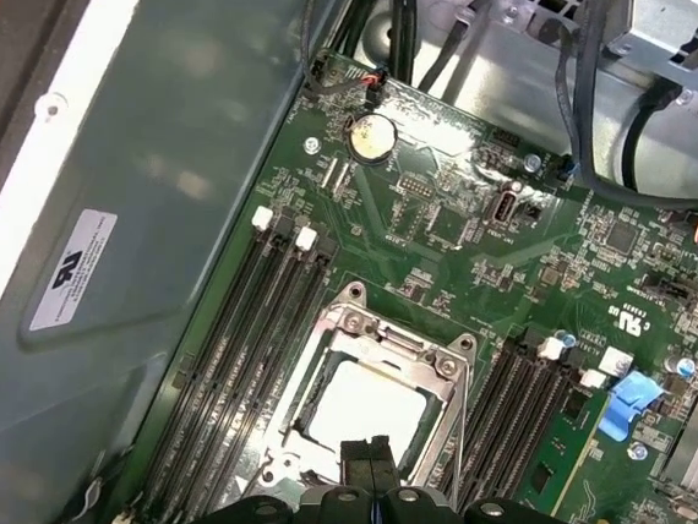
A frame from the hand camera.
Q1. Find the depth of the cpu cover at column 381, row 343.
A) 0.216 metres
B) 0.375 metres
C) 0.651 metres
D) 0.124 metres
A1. A)

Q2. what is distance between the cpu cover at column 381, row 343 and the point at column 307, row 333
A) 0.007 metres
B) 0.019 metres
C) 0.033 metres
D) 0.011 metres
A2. C)

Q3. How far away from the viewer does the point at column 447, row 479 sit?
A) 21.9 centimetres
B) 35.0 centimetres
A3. A)

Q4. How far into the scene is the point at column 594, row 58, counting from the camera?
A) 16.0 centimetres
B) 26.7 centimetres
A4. A)

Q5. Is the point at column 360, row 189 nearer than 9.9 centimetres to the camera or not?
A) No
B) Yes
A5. A)

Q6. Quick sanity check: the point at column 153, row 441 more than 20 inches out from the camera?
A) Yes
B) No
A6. B)

